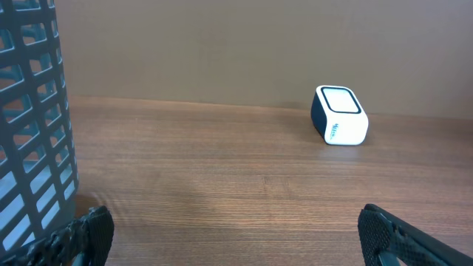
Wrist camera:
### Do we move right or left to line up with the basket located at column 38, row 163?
Left

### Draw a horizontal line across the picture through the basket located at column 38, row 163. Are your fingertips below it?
Yes

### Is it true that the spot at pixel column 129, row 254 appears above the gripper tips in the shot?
No

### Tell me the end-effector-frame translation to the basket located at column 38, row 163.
16.8 cm left; 3.9 cm down; 9.8 cm forward

